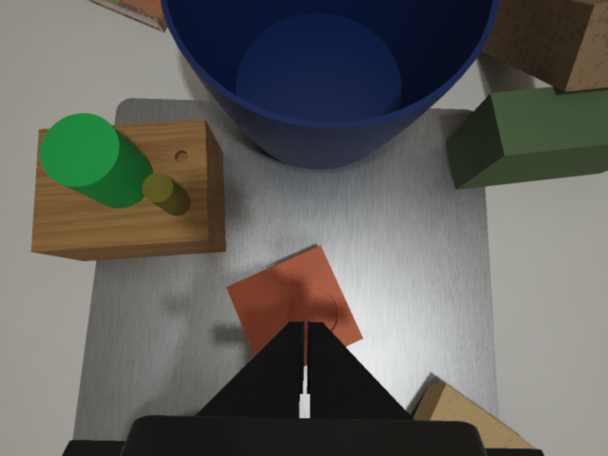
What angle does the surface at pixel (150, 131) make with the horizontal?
0°
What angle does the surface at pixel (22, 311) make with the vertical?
90°
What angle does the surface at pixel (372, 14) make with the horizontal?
78°
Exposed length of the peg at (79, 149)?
5 cm
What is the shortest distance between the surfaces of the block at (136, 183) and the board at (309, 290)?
3 cm
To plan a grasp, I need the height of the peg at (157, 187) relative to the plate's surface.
4 cm
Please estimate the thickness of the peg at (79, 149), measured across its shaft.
4 cm
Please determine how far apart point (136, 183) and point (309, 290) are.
14 cm
